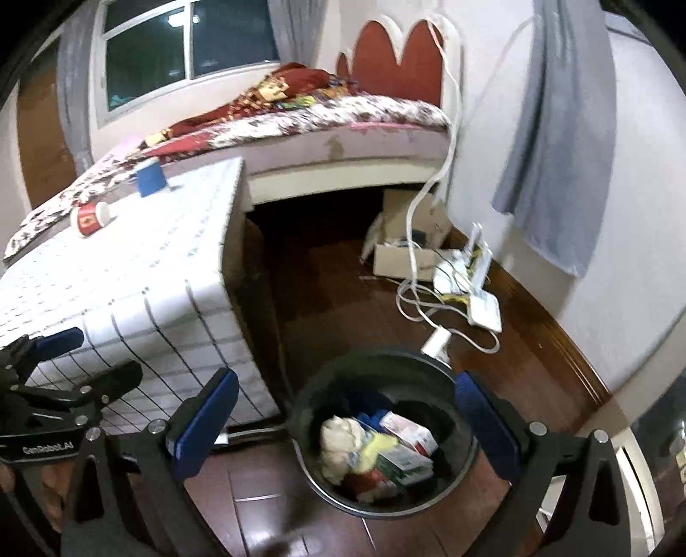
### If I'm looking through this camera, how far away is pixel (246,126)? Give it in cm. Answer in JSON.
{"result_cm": 59.9}

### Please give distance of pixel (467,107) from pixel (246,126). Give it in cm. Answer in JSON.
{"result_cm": 74.3}

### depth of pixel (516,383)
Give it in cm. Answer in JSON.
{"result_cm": 55.5}

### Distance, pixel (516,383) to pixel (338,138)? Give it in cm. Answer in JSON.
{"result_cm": 84.9}

